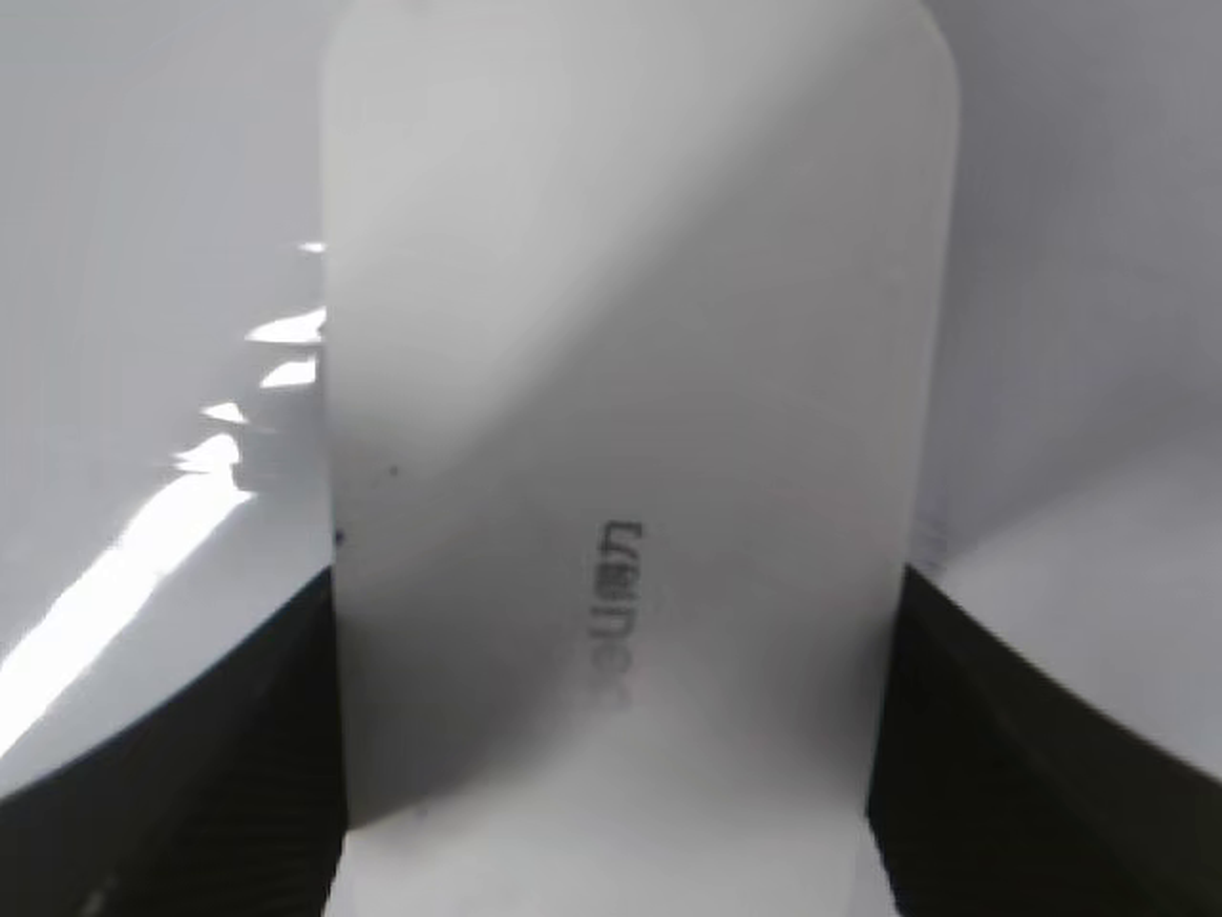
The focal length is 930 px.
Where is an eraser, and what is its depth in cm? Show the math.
Location: (631, 383)
Edges: (333, 458), (919, 458)
Size in pixels = 919 − 333 = 586 px
True size ≈ 6.4 cm
Distance = focal length × true size / size in pixels = 930 × 6.4 / 586 = 10.2 cm
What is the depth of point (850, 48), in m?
0.094
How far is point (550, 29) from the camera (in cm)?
9.4
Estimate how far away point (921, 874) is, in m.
0.096
